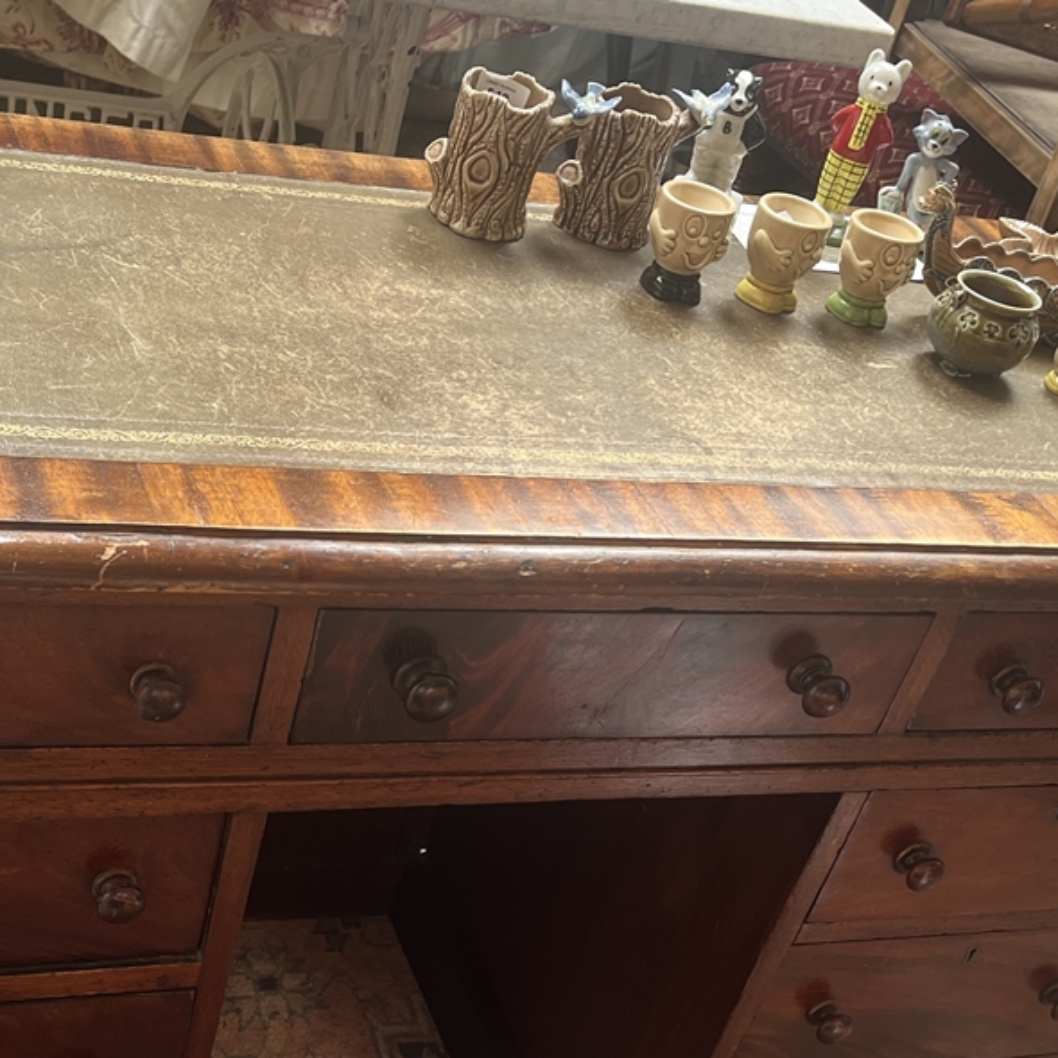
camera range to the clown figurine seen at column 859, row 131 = 1.75 meters
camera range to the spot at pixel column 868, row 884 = 1.63 meters
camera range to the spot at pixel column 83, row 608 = 1.28 meters
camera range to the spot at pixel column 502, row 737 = 1.43 meters
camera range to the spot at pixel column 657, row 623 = 1.41 meters
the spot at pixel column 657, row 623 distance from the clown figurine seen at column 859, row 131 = 0.54 meters
